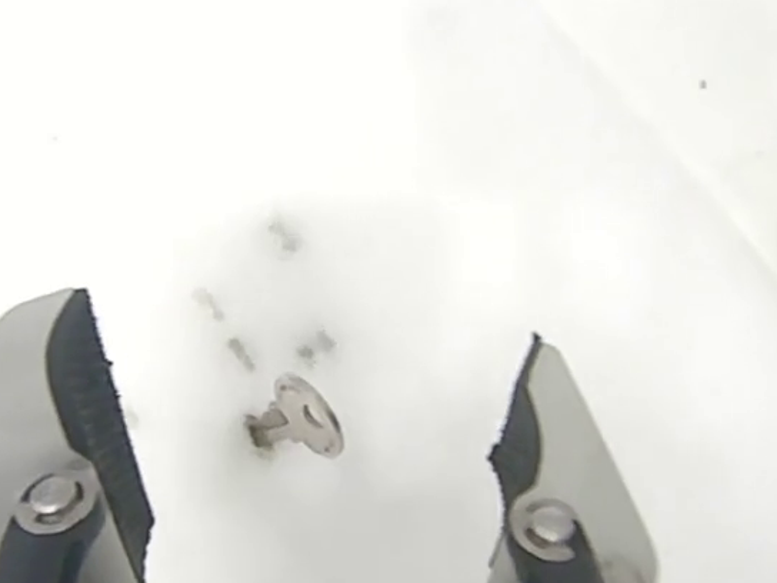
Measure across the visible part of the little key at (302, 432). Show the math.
Physical size ≈ 1.9 cm
Opposite edges: (270, 405), (333, 458)
Size in the image = √((333 − 270)² + (458 − 405)²) = 82 px
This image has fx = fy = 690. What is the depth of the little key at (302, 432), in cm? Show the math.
Distance from the camera = focal length × physical size ÷ size in the image = 690 × 1.9 ÷ 82 = 16.0 cm
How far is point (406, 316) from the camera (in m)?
0.16
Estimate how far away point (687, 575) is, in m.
0.15
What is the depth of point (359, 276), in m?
0.16
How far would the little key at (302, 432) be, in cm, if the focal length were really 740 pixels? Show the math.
Distance from the camera = focal length × physical size ÷ size in the image = 740 × 1.9 ÷ 82 = 17.1 cm
